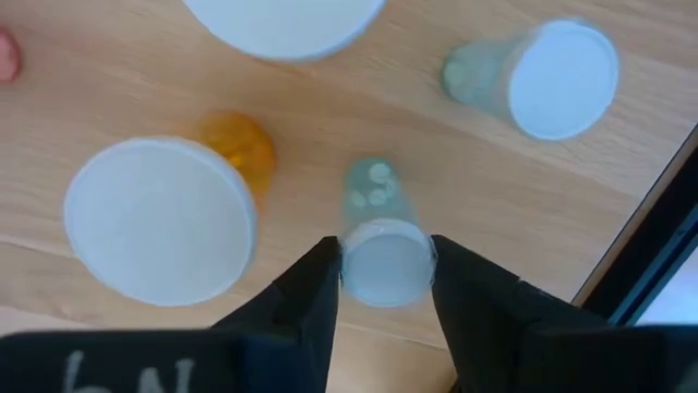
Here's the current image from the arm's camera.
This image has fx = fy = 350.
Query: what's the real distance the orange bottle at (164, 219) to the small pale green bottle at (379, 256)
Give it in cm. No need to be exact. Say it as you would aloud.
Result: six centimetres
Query: Would a ruler show the orange bottle at (164, 219) as wider than 5.9 centimetres? Answer yes or no.
Result: no
Query: Depth reading at the orange bottle at (164, 219)? Give it in cm. No need to be exact. Say it as you would aloud.
Result: eight centimetres
